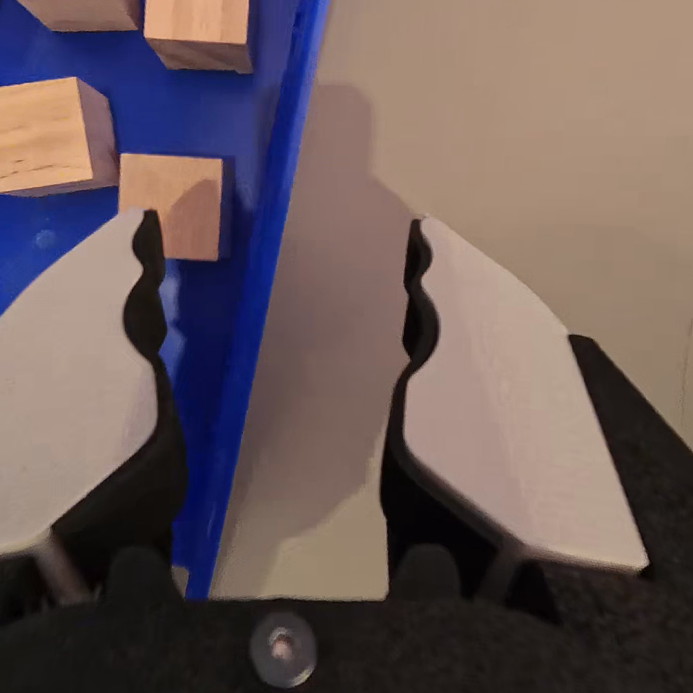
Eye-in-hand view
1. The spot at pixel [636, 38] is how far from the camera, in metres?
0.243 metres
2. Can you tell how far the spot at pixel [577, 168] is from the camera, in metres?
0.253 metres
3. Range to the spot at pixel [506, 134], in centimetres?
24.6 centimetres
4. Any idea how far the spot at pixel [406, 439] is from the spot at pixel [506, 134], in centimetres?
21.2 centimetres
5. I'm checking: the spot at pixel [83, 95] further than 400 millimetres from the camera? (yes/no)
no
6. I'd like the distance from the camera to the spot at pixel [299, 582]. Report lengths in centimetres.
28.3 centimetres
